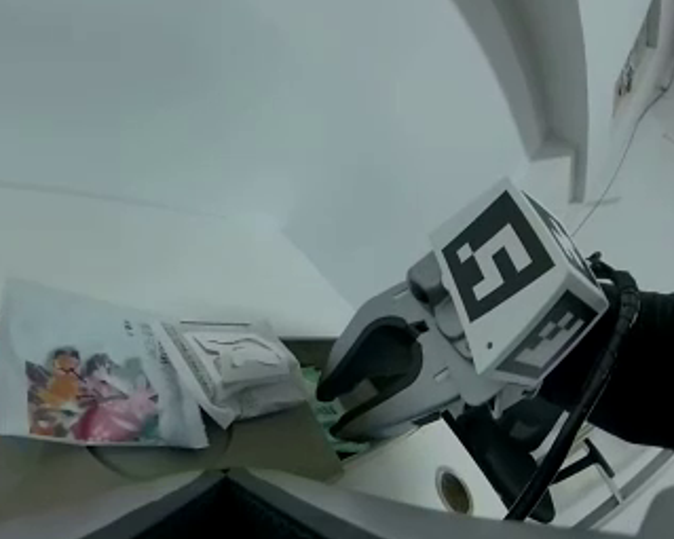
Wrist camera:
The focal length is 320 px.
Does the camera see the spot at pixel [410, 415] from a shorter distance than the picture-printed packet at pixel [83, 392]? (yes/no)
No.
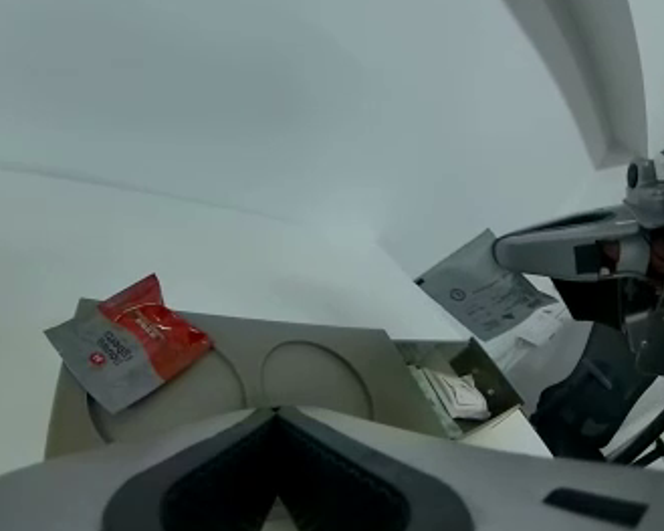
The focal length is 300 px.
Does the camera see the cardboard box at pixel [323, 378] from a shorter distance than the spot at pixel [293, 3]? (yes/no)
Yes.
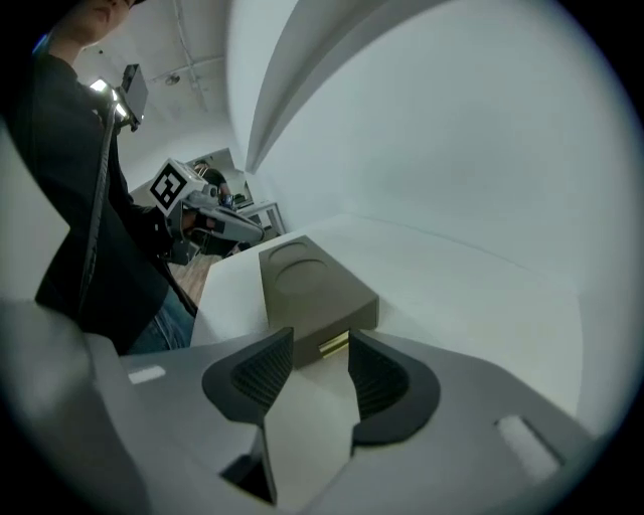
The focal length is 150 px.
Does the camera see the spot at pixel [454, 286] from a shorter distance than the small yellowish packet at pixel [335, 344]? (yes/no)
No.
